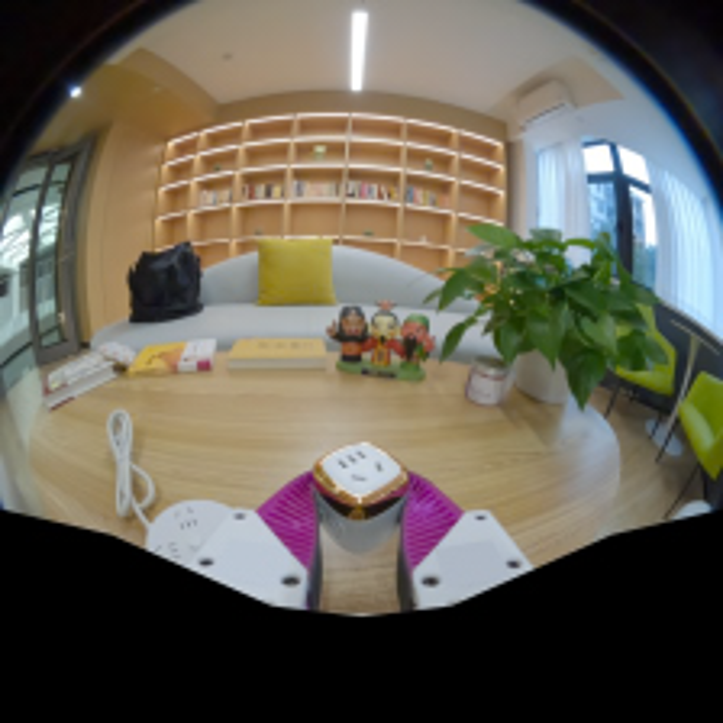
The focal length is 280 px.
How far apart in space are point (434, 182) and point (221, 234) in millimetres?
2348

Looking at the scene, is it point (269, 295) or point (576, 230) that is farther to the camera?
point (576, 230)

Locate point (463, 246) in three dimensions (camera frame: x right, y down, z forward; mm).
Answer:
(1094, -1227, 2744)

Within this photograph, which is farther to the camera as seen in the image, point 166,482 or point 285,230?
point 285,230

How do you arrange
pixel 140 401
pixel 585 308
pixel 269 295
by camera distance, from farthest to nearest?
pixel 269 295 > pixel 140 401 > pixel 585 308

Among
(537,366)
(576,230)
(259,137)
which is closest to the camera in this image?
(537,366)

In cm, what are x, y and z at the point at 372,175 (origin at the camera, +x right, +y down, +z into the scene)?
(11.1, -189.1, 244.8)

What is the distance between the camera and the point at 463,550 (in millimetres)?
73

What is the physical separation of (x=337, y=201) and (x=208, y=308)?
181.5cm

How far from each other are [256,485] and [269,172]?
297.7 cm

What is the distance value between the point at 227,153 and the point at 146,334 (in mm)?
2527

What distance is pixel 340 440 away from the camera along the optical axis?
0.35 m

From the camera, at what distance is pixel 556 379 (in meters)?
0.44

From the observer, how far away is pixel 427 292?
1523 mm

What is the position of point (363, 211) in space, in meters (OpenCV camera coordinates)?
(0.012, -1.500, 2.569)

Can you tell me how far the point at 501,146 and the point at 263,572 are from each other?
359.8 cm

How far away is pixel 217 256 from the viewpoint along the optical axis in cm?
257.7

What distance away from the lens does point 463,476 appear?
11.72 inches

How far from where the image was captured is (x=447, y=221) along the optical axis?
2.63 m

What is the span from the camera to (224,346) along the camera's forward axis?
2.861 ft

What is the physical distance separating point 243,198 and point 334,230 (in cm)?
104.2

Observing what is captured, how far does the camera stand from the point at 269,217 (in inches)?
100.05
